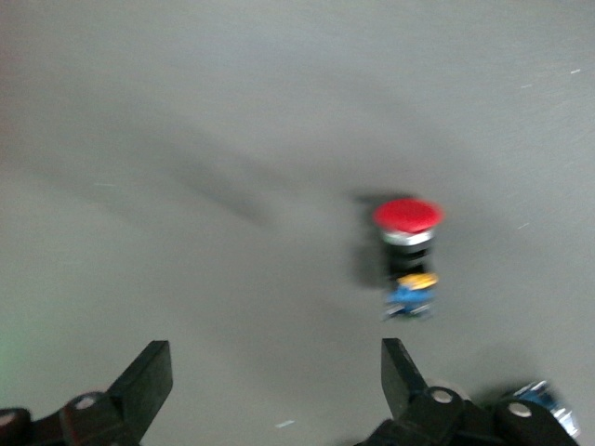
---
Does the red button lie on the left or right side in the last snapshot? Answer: right
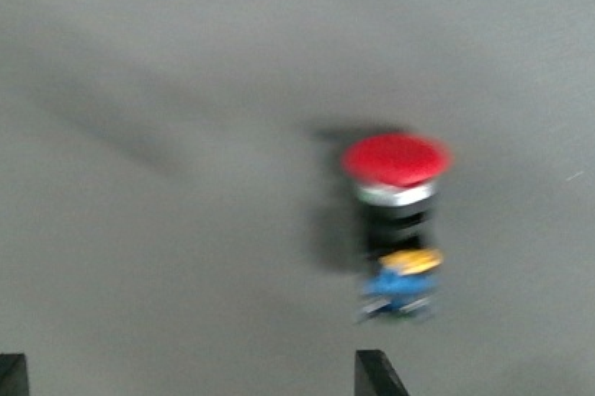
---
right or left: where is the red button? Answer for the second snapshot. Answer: right
